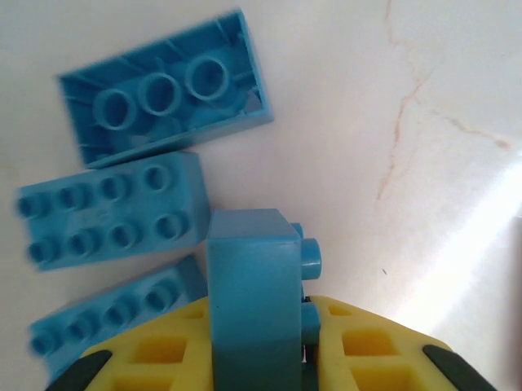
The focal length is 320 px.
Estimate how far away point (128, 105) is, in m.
0.105
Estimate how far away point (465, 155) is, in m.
0.108
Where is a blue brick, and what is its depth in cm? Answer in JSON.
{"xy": [82, 325], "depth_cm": 11.3}
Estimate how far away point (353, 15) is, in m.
0.109
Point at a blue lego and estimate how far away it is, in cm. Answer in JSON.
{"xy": [189, 89], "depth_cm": 9.7}
